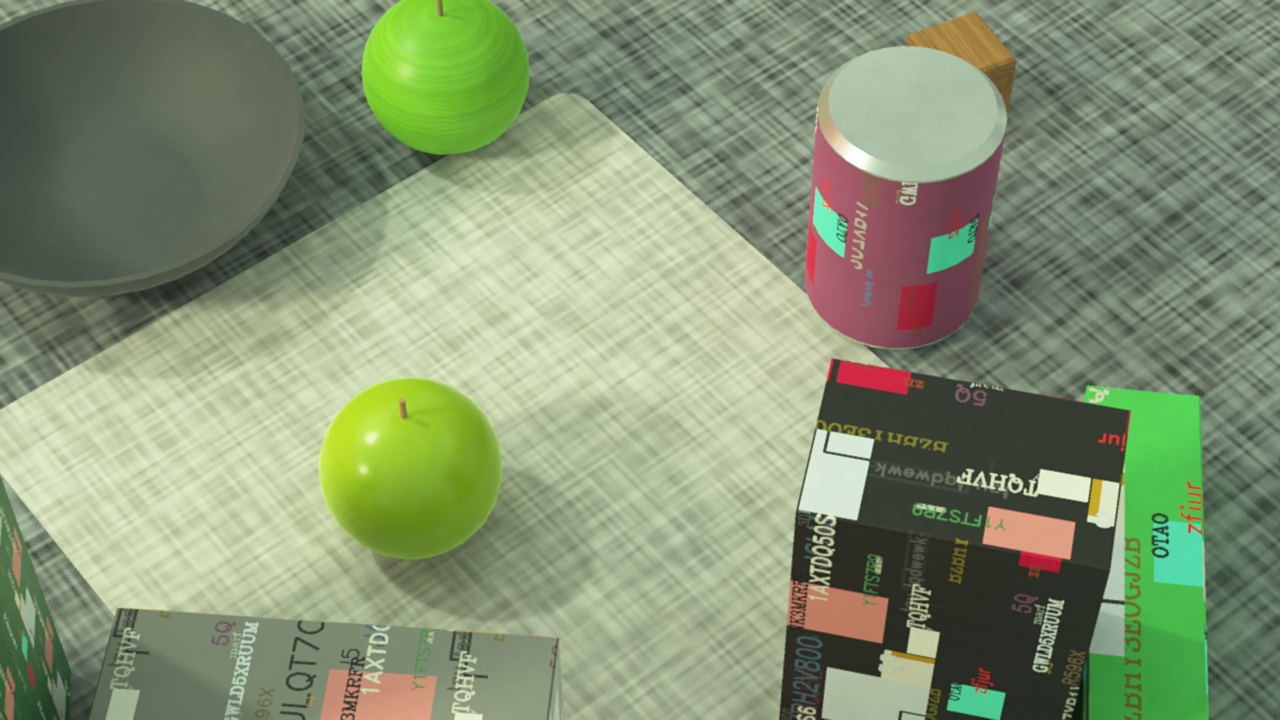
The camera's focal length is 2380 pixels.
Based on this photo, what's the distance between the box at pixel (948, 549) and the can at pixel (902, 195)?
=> Approximately 8.1 inches
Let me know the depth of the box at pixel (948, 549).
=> Approximately 29.7 inches
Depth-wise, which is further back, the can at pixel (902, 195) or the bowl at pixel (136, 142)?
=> The bowl
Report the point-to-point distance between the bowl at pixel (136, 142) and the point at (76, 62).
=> Approximately 1.8 inches
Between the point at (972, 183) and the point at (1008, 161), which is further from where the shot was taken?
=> The point at (1008, 161)
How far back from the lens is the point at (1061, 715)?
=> Approximately 32.0 inches
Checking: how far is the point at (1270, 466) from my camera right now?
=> Approximately 37.7 inches
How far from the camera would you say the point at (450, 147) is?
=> Approximately 40.9 inches
